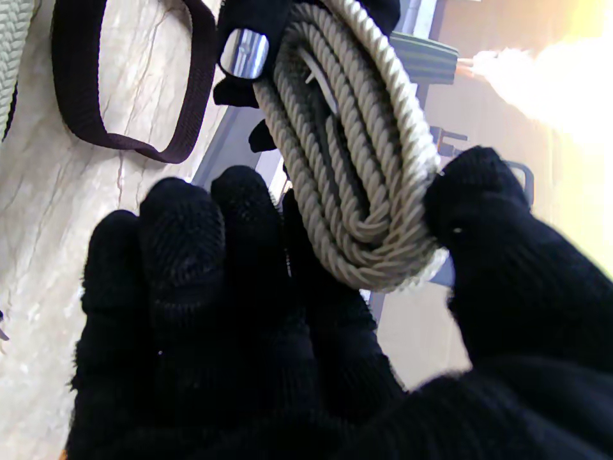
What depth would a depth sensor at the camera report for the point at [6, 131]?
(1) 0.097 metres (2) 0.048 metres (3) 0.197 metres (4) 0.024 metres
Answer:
(3) 0.197 metres
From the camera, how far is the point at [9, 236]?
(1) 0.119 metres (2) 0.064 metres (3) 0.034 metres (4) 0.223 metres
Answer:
(4) 0.223 metres
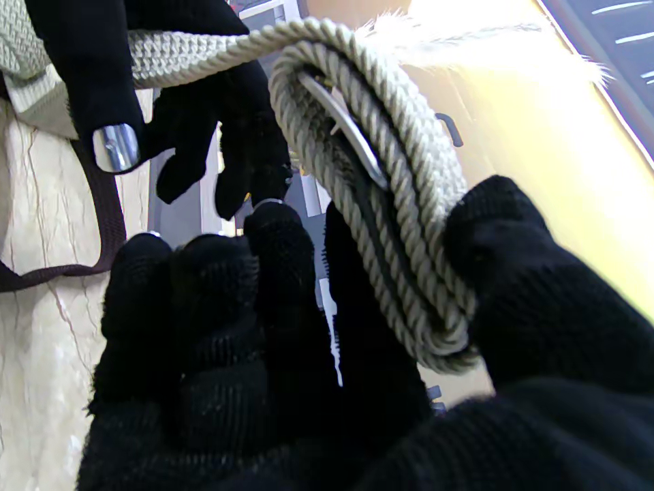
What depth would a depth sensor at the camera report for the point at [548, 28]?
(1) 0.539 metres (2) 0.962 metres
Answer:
(1) 0.539 metres
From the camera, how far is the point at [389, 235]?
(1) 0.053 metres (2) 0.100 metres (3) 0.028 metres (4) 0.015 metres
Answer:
(2) 0.100 metres
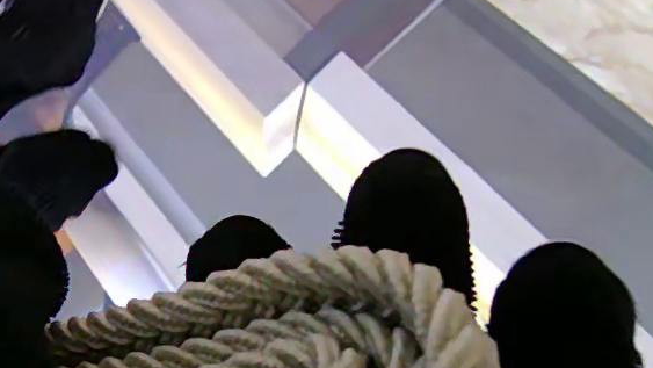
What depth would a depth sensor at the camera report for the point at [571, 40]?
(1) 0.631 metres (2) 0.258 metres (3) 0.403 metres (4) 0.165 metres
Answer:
(3) 0.403 metres
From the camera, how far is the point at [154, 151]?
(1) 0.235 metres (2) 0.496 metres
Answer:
(2) 0.496 metres
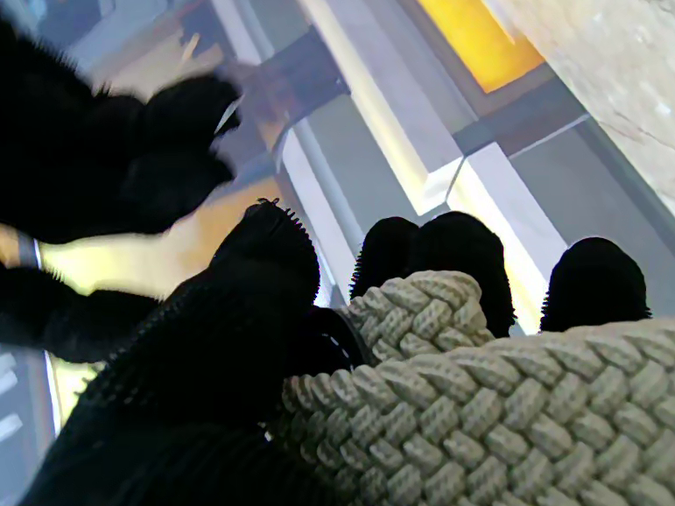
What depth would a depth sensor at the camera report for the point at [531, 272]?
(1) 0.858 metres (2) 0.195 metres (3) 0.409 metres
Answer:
(3) 0.409 metres
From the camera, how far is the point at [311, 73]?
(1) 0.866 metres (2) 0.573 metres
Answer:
(2) 0.573 metres
